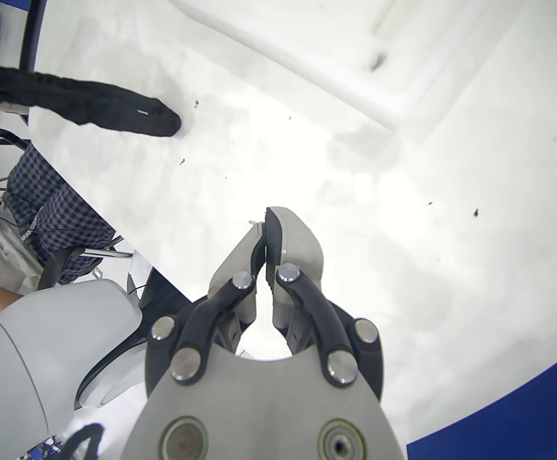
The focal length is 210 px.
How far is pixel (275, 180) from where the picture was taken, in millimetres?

Estimated at 266 mm.

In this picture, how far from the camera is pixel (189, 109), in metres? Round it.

0.29 m, roughly.

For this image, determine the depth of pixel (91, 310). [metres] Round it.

Estimated at 0.37 m.

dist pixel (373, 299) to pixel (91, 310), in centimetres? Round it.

approx 48 cm

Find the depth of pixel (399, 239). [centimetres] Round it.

The depth is 23 cm.

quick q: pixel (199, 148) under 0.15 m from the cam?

No

